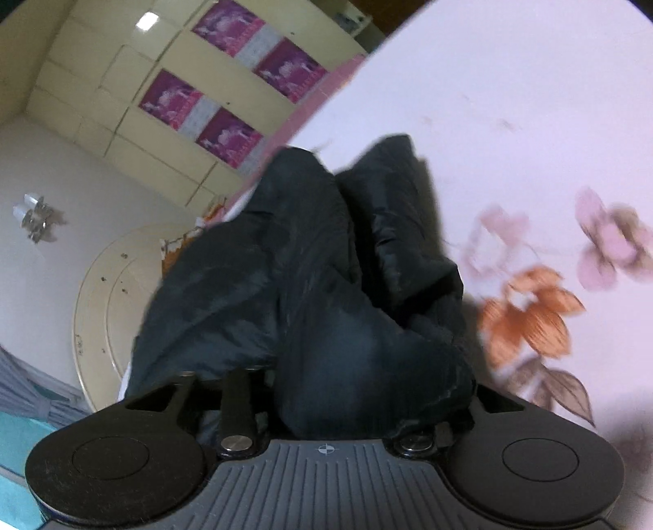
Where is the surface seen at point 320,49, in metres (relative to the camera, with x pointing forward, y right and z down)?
(1.752, -0.074, -1.749)

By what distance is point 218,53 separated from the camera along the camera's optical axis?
63.45 inches

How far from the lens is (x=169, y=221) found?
2123mm

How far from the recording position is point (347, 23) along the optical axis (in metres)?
1.802

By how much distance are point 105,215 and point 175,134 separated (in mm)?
824

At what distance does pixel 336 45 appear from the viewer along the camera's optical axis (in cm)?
174.4

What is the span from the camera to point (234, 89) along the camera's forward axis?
1846 mm

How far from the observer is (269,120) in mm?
2079

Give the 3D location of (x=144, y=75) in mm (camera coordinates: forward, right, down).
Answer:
(1546, -1375, -1567)

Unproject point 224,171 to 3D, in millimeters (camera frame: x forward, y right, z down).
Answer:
(2266, -866, -947)

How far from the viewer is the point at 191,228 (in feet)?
7.302

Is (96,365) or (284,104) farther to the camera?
(284,104)

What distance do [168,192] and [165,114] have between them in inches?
26.78

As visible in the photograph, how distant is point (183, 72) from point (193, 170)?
82.9 cm

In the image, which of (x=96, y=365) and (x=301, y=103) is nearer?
(x=96, y=365)

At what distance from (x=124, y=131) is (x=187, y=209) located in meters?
0.916

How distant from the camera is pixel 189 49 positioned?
5.004ft

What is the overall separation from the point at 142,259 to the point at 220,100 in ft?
4.225

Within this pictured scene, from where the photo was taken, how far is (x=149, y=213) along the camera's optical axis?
2014mm

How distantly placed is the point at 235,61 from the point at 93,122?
1258mm
